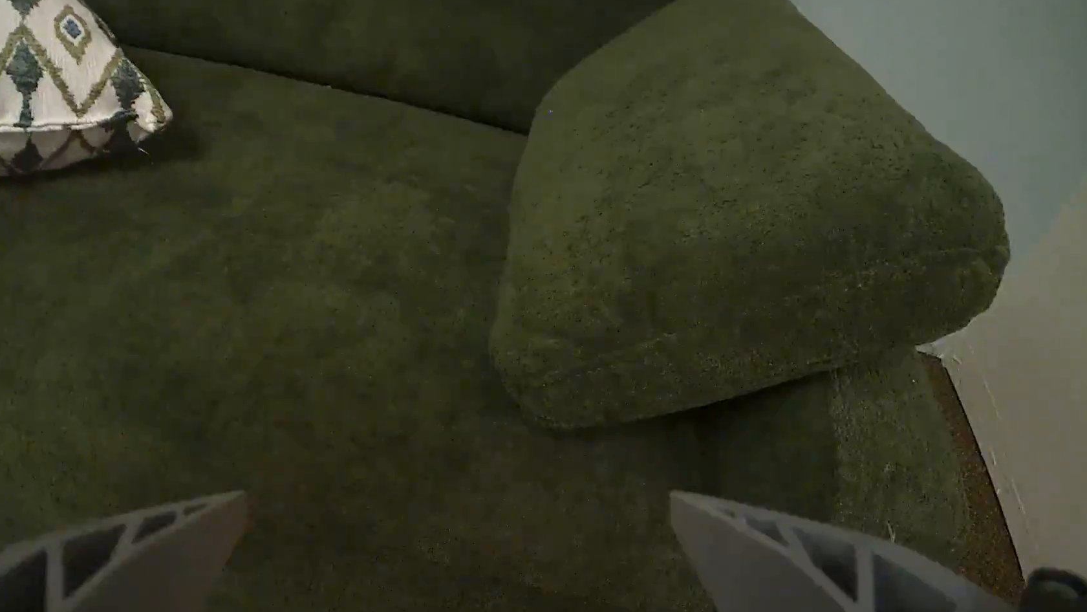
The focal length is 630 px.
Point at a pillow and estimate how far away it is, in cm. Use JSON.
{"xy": [731, 215], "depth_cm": 31.9}
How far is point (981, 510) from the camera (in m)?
1.13
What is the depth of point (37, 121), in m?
0.46
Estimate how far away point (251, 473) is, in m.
0.40
